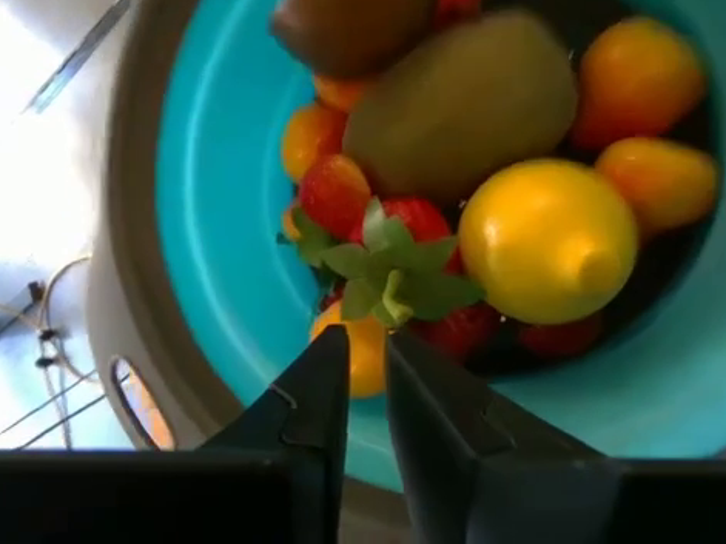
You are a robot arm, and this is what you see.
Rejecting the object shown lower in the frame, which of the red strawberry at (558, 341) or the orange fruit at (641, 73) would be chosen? the orange fruit
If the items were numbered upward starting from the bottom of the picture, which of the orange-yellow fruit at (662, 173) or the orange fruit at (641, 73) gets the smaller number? the orange-yellow fruit
